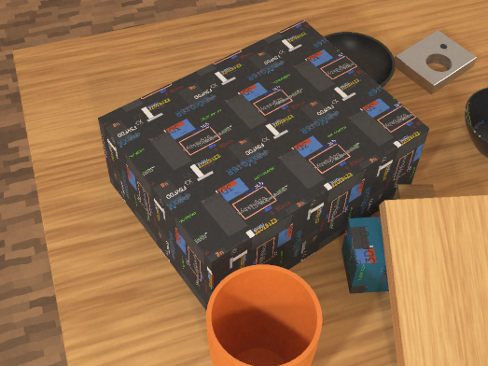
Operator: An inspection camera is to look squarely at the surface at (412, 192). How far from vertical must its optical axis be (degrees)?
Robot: 0
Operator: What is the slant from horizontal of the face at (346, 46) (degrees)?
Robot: 51
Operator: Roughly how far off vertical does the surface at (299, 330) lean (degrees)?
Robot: 6
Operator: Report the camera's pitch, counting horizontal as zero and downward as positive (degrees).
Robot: 53
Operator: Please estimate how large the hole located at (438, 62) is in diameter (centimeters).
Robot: 2.8
